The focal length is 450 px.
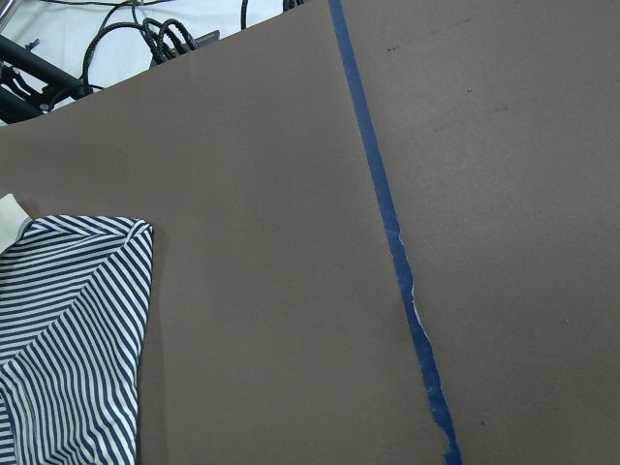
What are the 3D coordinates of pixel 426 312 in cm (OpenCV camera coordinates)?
(7.4, 5.2, 28.3)

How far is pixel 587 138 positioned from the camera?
0.934ft

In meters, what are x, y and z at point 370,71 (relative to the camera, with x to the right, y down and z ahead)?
(0.047, -0.125, 0.349)

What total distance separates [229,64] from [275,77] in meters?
0.051

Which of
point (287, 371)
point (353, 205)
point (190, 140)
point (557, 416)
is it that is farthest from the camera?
point (190, 140)

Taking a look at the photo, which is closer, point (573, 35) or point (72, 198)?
point (573, 35)

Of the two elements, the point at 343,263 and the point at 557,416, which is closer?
the point at 557,416

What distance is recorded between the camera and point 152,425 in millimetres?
316

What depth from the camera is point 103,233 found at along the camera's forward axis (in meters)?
0.377

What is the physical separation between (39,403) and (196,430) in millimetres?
141

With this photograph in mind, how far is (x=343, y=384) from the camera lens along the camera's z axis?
0.936ft

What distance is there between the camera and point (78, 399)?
33.8 centimetres

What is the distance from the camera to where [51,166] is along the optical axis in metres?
0.428

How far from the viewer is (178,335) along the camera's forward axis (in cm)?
33.2

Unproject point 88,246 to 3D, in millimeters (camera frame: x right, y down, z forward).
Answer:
(-187, 13, 377)

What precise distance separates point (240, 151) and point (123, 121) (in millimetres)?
133

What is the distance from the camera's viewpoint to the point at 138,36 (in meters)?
0.605

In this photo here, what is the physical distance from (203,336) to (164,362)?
0.036m

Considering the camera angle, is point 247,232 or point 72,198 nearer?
point 247,232

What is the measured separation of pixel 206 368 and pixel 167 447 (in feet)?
0.191

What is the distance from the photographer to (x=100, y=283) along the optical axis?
361mm

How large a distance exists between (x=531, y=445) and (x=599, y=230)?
131mm

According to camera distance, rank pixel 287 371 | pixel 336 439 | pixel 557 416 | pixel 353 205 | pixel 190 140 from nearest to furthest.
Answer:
pixel 557 416, pixel 336 439, pixel 287 371, pixel 353 205, pixel 190 140
